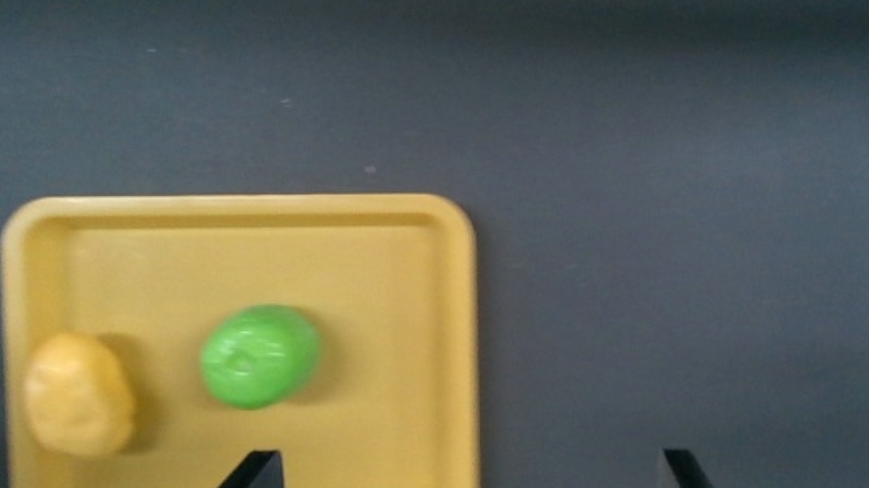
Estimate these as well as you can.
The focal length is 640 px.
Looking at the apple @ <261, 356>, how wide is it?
0.082 metres.
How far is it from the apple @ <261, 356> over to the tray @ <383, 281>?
0.106 metres.
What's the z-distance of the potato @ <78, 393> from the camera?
0.429 metres.
